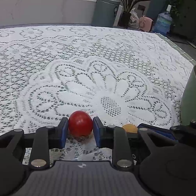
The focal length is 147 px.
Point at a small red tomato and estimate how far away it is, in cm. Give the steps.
Position in the image: (80, 121)
Edge pixels: (80, 110), (80, 138)
Size in pixels = 138 - 110 = 28 px
Physical size: about 3.0 cm
Depth = focal length * physical size / size in pixels = 147 * 3.0 / 28 = 15.8 cm
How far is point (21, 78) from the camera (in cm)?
21.4
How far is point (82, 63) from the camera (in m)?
0.273
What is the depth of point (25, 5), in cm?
123.4
